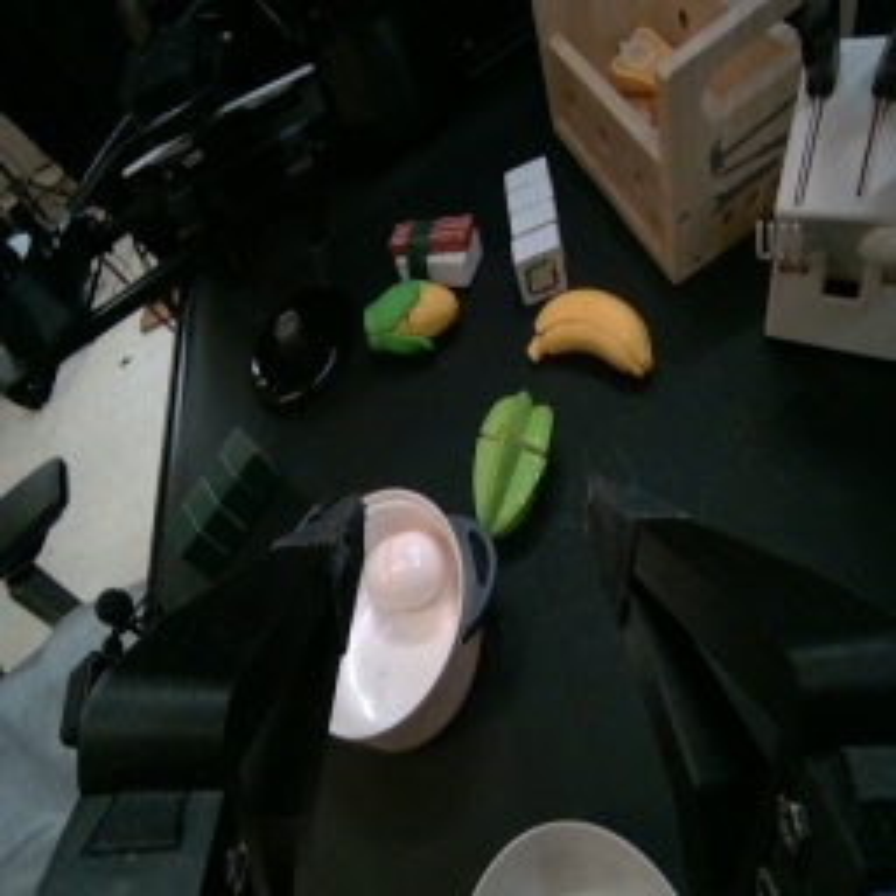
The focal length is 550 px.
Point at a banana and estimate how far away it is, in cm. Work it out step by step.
Position in the image: (586, 330)
Edges: (536, 321), (647, 337)
Span in pixels = sqrt((647 - 536)**2 + (337 - 321)**2) = 112 px
Actual span ~ 7.5 cm
Depth = focal length * actual span / span in pixels = 550 * 7.5 / 112 = 36.8 cm
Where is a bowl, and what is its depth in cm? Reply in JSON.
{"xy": [407, 631], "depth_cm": 34.1}
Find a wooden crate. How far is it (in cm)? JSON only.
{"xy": [698, 113], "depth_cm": 31.2}
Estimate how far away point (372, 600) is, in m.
0.344
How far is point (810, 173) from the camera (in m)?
0.252
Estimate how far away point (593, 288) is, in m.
0.409
